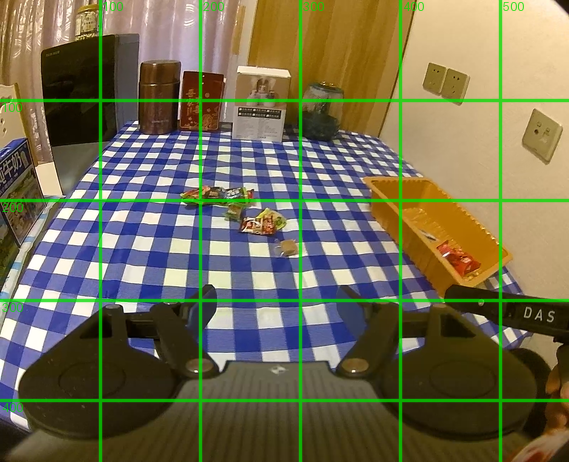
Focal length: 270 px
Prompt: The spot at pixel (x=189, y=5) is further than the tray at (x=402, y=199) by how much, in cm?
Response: 51.4

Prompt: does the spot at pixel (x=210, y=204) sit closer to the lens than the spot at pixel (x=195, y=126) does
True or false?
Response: true

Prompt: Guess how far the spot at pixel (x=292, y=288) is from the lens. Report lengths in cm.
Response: 31.8

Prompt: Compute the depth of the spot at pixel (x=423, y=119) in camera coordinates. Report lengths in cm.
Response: 65.7

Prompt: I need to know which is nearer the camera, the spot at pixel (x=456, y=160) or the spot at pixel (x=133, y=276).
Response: spot at pixel (x=133, y=276)

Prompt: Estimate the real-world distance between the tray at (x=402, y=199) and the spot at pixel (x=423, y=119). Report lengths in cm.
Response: 35.5

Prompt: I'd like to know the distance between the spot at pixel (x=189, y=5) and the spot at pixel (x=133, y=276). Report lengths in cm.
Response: 148.5

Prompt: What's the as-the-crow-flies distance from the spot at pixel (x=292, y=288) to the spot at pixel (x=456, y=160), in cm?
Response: 55.7

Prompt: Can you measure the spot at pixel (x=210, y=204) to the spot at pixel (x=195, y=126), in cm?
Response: 33.2

